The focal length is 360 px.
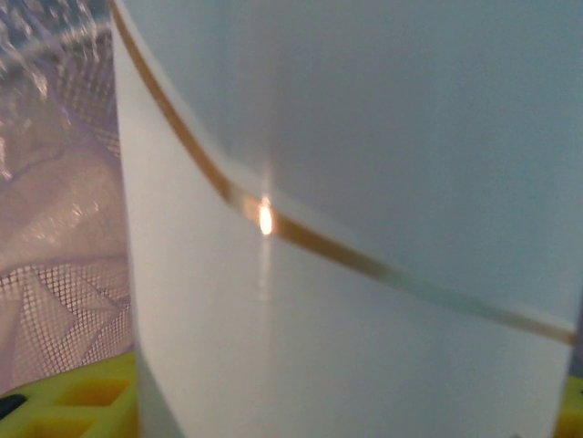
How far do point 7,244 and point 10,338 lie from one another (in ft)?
0.176

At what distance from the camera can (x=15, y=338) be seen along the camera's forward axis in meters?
0.152

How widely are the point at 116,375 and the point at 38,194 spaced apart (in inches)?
3.22

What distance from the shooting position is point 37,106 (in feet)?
0.344

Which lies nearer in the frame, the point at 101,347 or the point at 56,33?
the point at 56,33

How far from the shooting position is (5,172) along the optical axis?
4.16 inches

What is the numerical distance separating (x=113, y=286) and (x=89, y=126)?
0.404ft

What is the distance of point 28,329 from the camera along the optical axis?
15.9 cm

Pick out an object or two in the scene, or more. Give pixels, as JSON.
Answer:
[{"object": "white bottle", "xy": [364, 274]}]

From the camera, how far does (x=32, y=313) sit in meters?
0.158

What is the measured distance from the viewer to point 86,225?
0.479ft

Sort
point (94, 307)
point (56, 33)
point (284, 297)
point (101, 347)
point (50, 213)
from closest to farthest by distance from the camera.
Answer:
1. point (284, 297)
2. point (56, 33)
3. point (50, 213)
4. point (94, 307)
5. point (101, 347)

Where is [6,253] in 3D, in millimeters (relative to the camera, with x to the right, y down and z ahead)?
(-100, 11, 124)

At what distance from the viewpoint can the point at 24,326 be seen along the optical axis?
0.155 metres

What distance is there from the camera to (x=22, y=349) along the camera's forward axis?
0.158 m

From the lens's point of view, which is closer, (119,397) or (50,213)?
(119,397)

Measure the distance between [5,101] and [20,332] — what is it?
0.347ft

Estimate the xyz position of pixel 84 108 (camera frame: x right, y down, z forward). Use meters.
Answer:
(-0.068, -0.037, 0.115)
